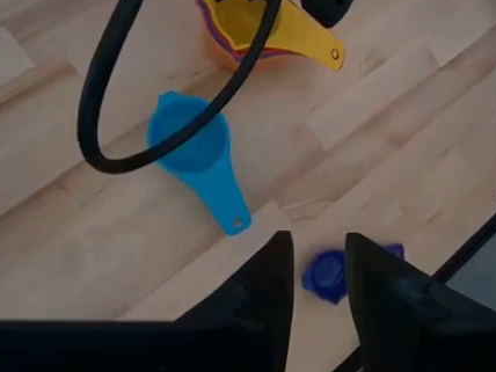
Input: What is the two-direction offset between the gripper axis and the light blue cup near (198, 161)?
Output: 9.6 cm left, then 4.2 cm down
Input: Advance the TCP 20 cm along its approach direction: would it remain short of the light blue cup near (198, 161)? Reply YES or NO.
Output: YES
